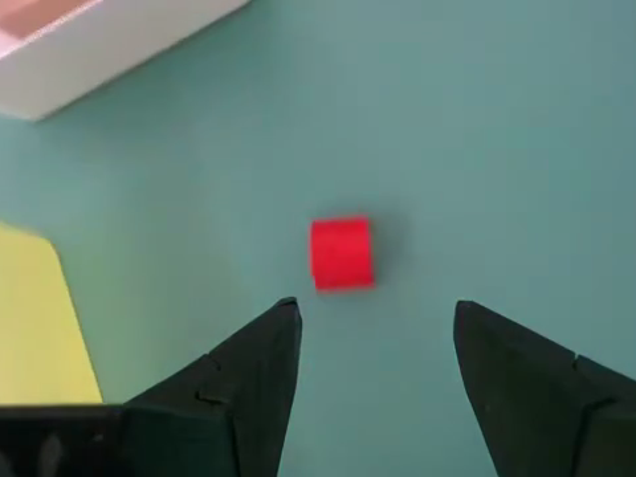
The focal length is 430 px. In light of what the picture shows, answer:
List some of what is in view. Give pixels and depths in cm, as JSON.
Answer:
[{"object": "small red block", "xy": [342, 252], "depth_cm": 20.3}]

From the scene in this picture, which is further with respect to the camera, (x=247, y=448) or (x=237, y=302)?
(x=237, y=302)

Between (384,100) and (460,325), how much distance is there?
157 mm

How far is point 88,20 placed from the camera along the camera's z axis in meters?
0.207

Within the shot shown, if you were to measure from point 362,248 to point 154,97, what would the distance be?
0.148m

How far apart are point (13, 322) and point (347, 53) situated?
0.694 feet

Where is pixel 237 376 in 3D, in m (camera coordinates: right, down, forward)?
(-0.012, 0.021, 0.066)

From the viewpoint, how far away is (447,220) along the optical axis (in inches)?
8.54

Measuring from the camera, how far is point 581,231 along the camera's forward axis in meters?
0.206

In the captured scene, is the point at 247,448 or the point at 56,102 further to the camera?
the point at 56,102

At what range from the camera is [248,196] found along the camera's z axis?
0.235 metres

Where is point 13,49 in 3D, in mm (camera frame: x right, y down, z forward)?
(-139, -87, 203)

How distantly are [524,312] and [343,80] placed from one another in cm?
15.2

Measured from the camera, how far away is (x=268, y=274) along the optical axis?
231mm

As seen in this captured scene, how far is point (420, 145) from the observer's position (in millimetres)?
221

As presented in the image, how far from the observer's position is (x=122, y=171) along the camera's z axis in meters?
0.248

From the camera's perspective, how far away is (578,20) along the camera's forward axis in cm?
21.1

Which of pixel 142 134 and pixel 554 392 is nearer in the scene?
pixel 554 392
